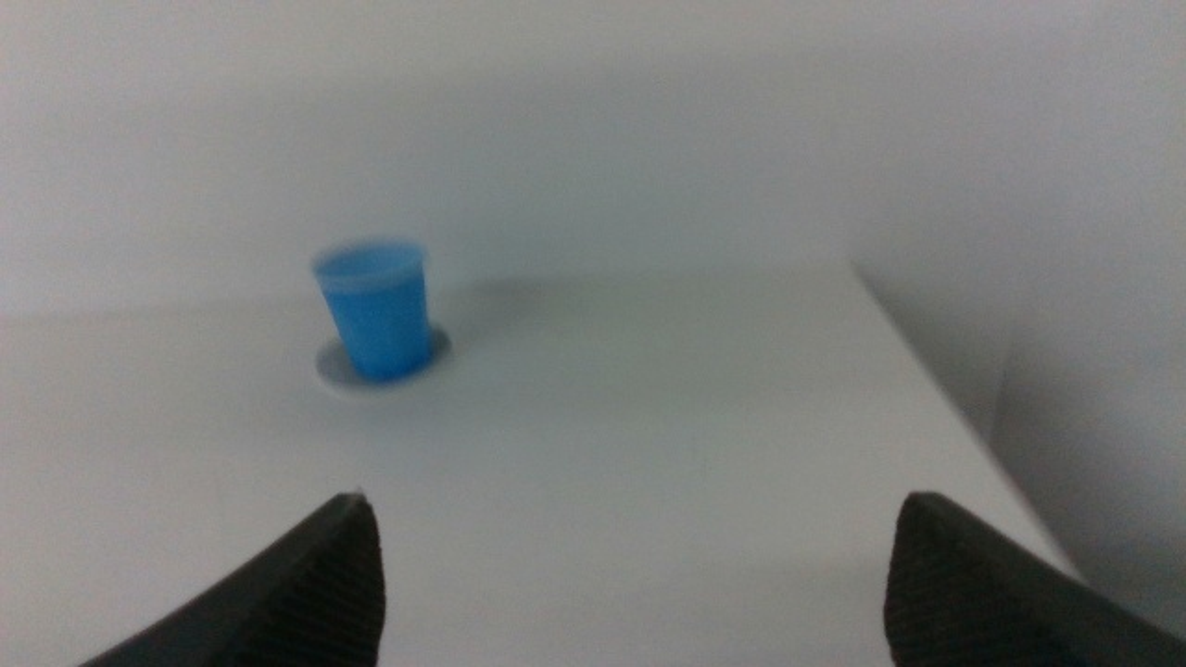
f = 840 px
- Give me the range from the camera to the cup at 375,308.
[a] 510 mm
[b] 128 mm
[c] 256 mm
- a
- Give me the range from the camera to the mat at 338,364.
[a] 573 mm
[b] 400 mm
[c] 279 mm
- a
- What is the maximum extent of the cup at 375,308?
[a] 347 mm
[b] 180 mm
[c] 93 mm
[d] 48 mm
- c
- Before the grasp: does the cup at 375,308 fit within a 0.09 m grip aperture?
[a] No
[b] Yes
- b
